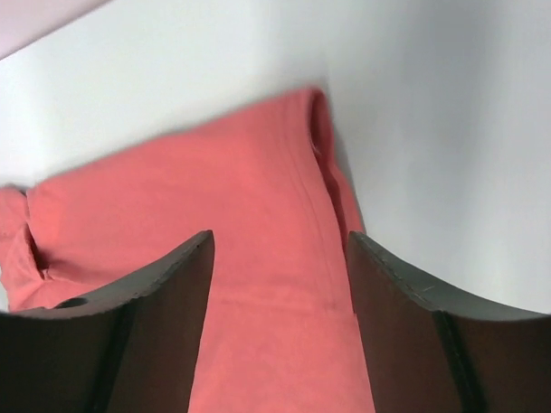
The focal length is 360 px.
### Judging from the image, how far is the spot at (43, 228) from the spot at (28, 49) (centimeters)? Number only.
21.3

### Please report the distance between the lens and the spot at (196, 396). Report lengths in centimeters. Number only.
34.4

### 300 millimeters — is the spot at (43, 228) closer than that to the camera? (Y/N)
N

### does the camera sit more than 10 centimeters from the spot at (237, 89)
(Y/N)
Y

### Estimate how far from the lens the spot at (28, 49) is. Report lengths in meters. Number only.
0.396

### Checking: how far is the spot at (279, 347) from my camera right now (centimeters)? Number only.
27.5

